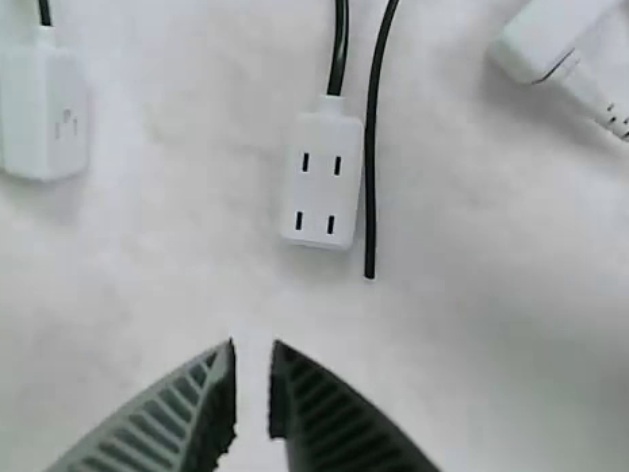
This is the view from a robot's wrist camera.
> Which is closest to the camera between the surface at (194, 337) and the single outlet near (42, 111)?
the single outlet near (42, 111)
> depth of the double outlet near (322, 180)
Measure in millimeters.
226 millimetres
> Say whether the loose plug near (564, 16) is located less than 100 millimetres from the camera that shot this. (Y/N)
N
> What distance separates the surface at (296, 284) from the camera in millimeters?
236 millimetres
